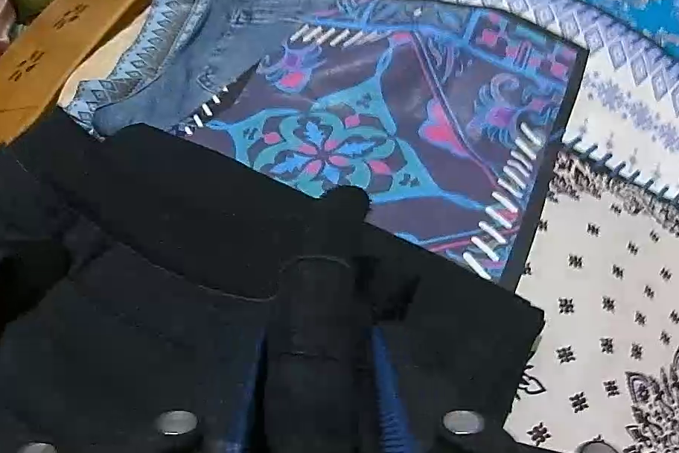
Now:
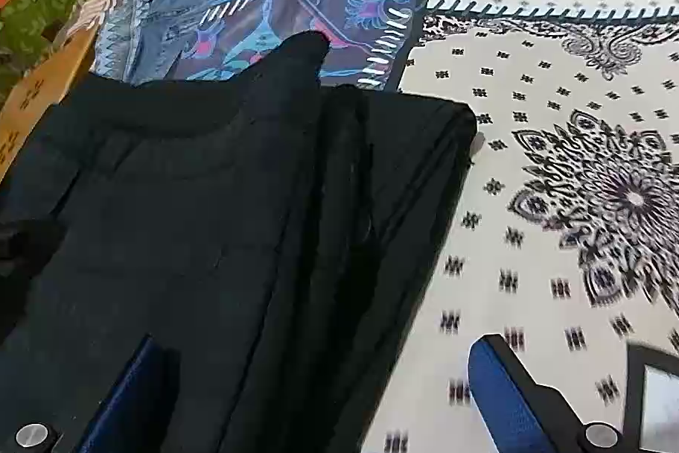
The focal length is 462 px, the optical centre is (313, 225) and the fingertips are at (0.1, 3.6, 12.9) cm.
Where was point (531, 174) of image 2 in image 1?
[631, 437]
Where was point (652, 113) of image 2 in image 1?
out of view
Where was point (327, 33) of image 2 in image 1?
[443, 128]
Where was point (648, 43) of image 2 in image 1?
out of view
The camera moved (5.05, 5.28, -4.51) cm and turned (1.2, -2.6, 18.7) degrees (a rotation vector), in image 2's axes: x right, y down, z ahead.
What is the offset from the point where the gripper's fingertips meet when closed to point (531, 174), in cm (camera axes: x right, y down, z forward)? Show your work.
Same point in image 1: (631, 437)
Lens distortion: too large to triangulate
Depth ≈ 15.7 cm
Right of the camera ≈ 8.1 cm
Down from the camera ≈ -1.9 cm
Offset = (right, down, depth) − fingertips = (8.1, -1.9, 15.7) − (0.1, 3.6, 12.9) = (8.0, -5.5, 2.8) cm
Between the fingers? no
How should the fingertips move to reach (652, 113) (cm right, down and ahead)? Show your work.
Same point in image 1: out of view, so can't triangulate
Depth ≈ 17.3 cm
Right of the camera ≈ 16.3 cm
Down from the camera ≈ -5.4 cm
Offset = (right, down, depth) − fingertips = (16.3, -5.4, 17.3) − (0.1, 3.6, 12.9) = (16.2, -9.0, 4.4) cm
Between the fingers? no
